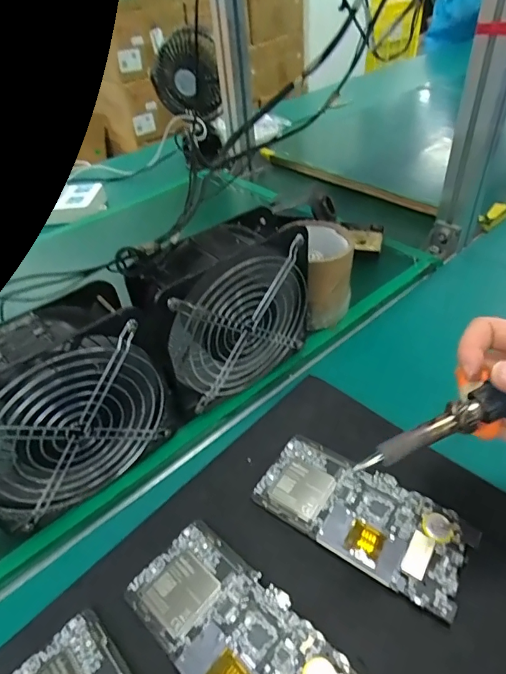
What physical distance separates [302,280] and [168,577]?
0.258m

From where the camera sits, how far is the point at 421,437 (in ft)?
0.783

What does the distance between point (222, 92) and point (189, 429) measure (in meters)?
0.650

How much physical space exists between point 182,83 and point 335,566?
833mm

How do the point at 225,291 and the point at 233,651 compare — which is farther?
the point at 225,291

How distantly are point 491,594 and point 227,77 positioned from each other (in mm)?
802

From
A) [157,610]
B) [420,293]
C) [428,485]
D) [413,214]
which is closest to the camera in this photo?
[157,610]

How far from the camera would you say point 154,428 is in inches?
14.37

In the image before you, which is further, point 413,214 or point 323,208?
point 413,214

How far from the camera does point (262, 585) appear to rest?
29.9 centimetres

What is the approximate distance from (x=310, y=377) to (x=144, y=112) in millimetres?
1481

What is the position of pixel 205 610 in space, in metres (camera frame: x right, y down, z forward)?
(-0.032, 0.182, 0.291)

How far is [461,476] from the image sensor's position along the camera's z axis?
0.349 m

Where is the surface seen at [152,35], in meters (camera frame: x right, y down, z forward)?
(-0.328, -0.980, 1.420)

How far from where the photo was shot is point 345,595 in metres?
0.294

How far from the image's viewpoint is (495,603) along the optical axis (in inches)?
11.03

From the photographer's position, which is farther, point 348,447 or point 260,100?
point 260,100

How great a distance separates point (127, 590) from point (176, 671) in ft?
0.200

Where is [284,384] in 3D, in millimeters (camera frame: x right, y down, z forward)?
(32, 49, 447)

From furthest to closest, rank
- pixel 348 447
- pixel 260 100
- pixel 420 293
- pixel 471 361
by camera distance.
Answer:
pixel 260 100 > pixel 420 293 > pixel 348 447 > pixel 471 361

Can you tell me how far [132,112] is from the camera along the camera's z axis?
1516 mm

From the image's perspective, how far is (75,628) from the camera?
0.948ft

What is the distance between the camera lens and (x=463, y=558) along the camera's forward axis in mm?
299
